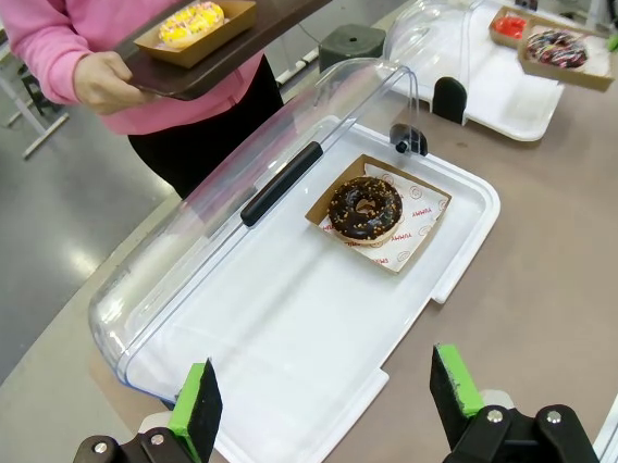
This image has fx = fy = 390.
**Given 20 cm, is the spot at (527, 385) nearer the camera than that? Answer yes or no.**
No

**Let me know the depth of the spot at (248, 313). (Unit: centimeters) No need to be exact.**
Maybe 47 cm.

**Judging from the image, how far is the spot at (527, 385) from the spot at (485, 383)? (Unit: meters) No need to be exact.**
Around 0.05 m, point to point.

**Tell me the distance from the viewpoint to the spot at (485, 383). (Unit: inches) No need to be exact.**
15 in, roughly.

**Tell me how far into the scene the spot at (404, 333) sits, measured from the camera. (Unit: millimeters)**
412 mm.

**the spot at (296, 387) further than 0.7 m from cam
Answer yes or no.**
No

